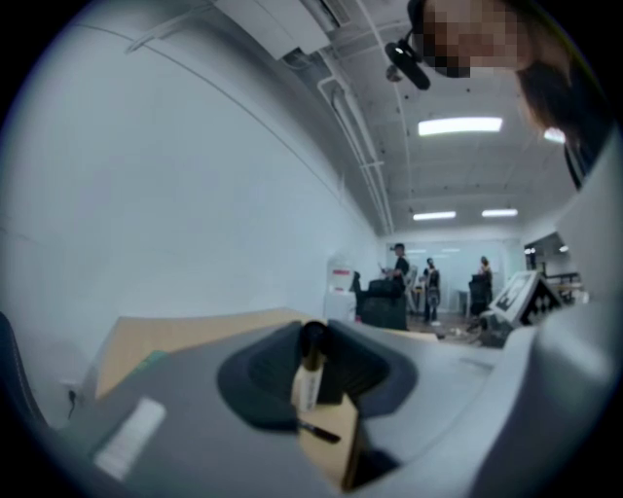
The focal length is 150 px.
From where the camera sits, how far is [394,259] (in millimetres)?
4523

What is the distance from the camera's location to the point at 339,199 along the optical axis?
2092 mm

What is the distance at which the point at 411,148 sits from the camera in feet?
7.78

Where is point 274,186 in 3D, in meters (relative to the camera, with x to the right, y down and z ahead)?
(-0.285, -0.482, 1.051)

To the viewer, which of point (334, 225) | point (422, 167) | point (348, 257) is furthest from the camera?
point (422, 167)

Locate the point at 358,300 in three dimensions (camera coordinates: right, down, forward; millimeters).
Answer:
(440, 484, 1319)

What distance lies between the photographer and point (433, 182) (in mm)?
3148

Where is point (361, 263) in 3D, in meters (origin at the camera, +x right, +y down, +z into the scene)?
(1.024, 0.288, 2.955)

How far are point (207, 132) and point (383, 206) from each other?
3.59 metres

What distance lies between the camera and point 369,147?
1678 millimetres

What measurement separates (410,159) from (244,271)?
12.741ft

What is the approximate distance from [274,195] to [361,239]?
2.39 meters

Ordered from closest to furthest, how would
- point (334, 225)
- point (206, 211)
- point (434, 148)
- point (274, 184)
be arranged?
point (206, 211) < point (274, 184) < point (334, 225) < point (434, 148)

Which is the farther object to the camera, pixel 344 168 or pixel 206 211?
pixel 344 168

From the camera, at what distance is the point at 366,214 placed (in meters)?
3.55

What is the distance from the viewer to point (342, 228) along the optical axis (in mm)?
2132

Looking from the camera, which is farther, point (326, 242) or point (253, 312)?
point (326, 242)

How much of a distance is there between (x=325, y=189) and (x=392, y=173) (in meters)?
2.76

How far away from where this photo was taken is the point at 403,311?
116.3 centimetres

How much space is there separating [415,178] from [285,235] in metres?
4.02

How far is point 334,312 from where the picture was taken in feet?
5.02

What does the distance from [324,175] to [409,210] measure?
3.17 meters

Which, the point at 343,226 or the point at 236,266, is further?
the point at 343,226
